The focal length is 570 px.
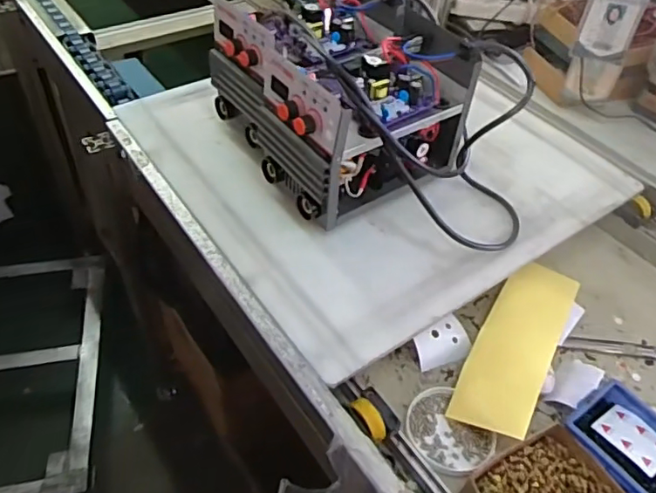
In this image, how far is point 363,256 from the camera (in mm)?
715

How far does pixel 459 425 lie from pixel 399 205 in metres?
0.289

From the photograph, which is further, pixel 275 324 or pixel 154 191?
pixel 154 191

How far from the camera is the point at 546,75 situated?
0.987m

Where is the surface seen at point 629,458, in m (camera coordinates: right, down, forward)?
(0.320, 0.224, 0.609)

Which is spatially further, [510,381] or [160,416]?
[160,416]

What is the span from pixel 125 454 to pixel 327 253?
0.799m

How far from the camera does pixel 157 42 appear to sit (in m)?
1.333

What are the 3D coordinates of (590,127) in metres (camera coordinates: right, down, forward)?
(0.439, -0.199, 0.938)

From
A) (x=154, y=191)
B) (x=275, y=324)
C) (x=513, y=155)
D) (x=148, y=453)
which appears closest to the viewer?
(x=275, y=324)

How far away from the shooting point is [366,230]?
0.743 metres

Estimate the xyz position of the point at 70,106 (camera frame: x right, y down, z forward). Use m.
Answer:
(-0.590, -0.320, 1.284)

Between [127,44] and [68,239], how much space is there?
54.8 centimetres

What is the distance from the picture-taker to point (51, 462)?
108.6cm

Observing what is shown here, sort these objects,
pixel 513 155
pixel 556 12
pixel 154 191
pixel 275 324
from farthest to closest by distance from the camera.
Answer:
1. pixel 556 12
2. pixel 513 155
3. pixel 154 191
4. pixel 275 324

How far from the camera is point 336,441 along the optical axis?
0.549m

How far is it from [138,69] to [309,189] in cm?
57.0

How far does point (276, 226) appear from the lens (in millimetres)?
747

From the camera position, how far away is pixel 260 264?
70.0 cm

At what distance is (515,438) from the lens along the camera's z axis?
2.021ft

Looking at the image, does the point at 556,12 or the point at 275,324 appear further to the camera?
the point at 556,12

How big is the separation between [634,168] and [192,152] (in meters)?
0.682

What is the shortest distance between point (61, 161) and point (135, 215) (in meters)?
0.593
